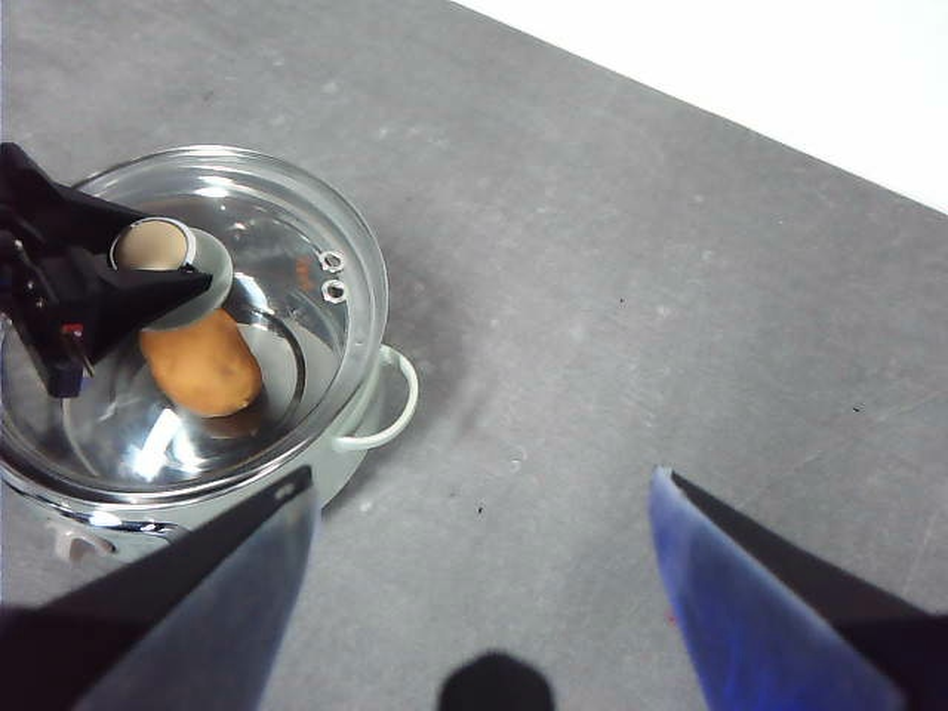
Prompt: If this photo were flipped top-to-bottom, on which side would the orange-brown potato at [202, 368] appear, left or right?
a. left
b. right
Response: a

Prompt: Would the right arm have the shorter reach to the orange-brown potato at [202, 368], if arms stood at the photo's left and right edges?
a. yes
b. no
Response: b

